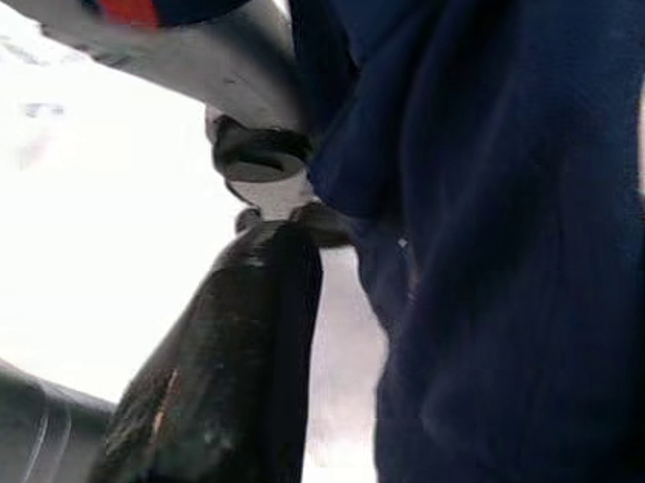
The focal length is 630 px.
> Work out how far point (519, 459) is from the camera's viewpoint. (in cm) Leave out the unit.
7.9
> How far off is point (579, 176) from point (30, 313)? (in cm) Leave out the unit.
93.3
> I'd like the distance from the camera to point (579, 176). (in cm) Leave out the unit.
6.4
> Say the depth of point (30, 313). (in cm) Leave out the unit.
88.9
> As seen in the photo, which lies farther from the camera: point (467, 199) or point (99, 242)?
point (99, 242)
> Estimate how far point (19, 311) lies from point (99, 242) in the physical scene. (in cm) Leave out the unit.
14.0
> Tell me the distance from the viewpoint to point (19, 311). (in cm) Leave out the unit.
89.1
